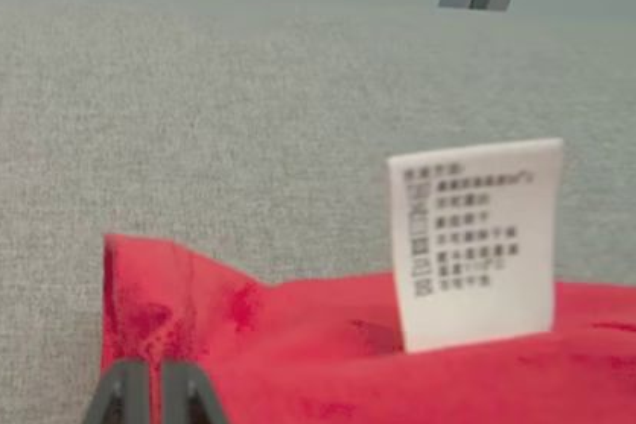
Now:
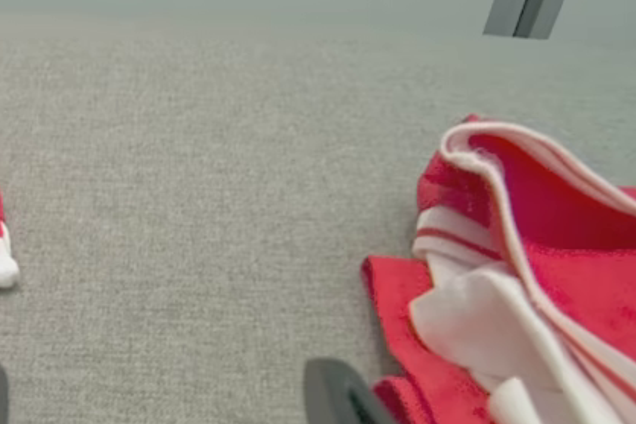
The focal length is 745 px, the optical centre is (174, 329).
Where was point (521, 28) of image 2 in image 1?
out of view
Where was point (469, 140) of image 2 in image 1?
moved
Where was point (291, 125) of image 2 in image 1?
[227, 153]
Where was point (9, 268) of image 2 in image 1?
out of view
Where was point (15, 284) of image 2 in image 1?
out of view
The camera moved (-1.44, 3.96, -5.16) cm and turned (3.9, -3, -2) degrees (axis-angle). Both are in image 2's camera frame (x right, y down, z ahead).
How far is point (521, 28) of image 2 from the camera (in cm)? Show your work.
Match in image 1: out of view, so can't triangulate
Estimated depth ≈ 68.1 cm
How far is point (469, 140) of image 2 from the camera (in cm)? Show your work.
Match in image 1: it moved, so can't triangulate
Estimated depth ≈ 19.2 cm
